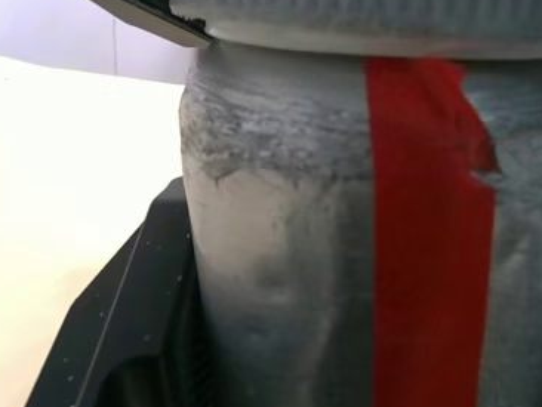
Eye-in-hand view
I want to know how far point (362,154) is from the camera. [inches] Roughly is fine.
~2 inches.
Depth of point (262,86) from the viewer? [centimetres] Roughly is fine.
~6 centimetres.
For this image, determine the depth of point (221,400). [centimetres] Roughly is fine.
~7 centimetres.
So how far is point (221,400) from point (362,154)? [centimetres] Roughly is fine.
~3 centimetres.
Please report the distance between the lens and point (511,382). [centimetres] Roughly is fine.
~6 centimetres.
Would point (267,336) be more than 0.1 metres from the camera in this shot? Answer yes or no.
No.
